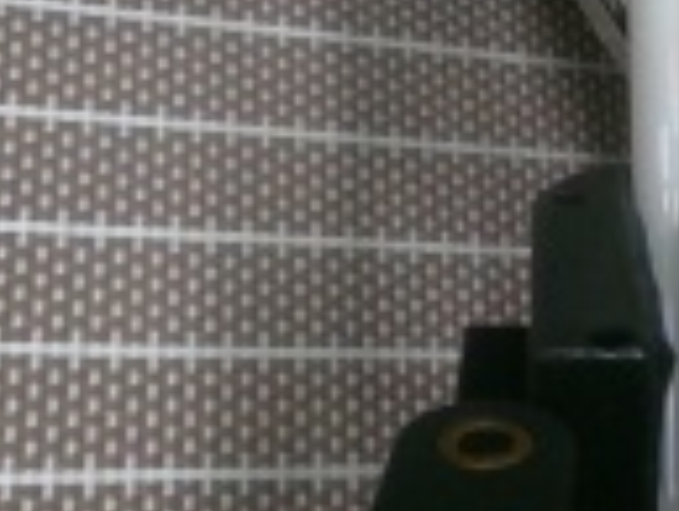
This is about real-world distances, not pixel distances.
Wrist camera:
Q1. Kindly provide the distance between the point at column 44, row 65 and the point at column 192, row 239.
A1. 25 millimeters.

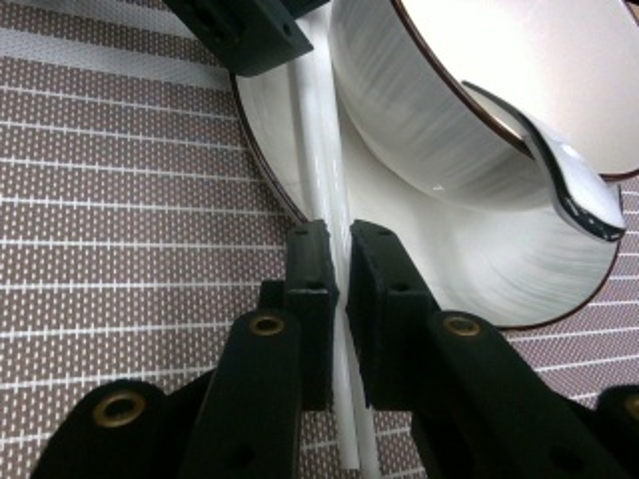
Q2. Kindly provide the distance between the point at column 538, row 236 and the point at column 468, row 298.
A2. 56 millimeters.

